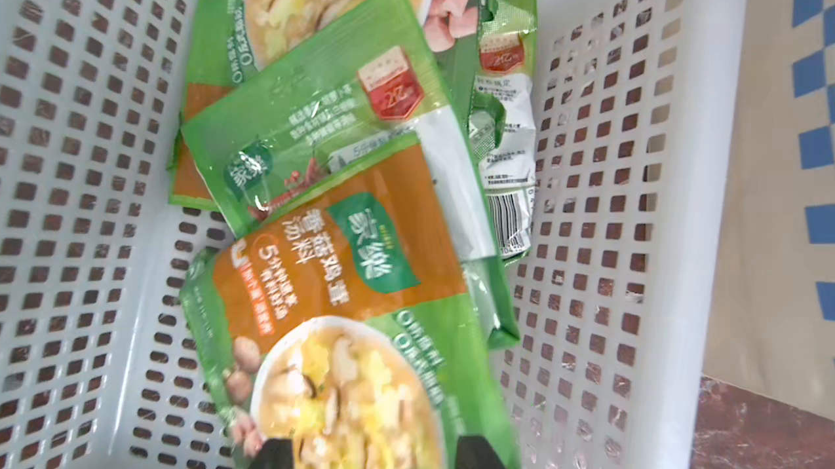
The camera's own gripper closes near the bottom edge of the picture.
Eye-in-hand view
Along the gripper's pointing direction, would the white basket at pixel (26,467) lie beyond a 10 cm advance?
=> No.
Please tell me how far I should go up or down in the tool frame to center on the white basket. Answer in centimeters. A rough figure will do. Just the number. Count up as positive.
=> -9
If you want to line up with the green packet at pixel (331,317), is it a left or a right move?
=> left
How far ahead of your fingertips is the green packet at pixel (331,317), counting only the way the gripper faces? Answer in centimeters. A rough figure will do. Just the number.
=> 9
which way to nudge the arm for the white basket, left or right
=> left
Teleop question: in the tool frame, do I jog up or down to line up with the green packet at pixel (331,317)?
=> down
